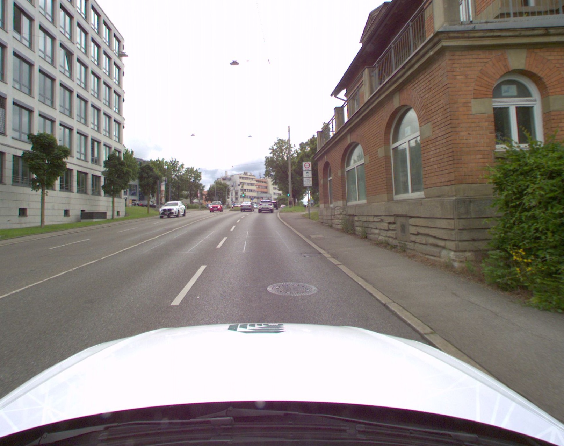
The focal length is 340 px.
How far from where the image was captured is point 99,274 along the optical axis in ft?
23.0

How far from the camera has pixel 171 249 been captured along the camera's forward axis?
10515 mm

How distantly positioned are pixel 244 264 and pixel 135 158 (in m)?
72.0

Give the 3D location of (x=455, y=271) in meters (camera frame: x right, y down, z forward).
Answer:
(3.17, 0.85, 6.72)

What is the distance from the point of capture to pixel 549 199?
491cm

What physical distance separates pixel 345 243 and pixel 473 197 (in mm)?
4567

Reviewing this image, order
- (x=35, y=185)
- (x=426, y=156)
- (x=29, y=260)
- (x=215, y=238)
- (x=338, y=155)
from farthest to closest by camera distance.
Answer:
(x=35, y=185) → (x=338, y=155) → (x=215, y=238) → (x=29, y=260) → (x=426, y=156)

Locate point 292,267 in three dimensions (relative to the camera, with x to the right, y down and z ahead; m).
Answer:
(0.20, 0.94, 7.66)

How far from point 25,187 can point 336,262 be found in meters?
23.8

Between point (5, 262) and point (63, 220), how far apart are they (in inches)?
814

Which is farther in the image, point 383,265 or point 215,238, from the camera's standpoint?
point 215,238

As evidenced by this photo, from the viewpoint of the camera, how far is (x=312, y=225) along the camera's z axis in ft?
61.7

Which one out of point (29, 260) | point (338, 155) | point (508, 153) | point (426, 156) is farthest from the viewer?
point (338, 155)

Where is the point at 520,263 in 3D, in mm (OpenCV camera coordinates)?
(3254, 520, 5072)

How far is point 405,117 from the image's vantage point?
9.62m

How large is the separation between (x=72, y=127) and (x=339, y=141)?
25.0m

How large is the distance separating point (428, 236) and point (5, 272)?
31.4 feet

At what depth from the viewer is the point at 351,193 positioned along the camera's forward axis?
1478 centimetres

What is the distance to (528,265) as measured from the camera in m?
5.01

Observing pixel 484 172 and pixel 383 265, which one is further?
pixel 383 265

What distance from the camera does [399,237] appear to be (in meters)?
9.18

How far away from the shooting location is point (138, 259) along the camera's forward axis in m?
8.74

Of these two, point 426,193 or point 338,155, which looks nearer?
point 426,193
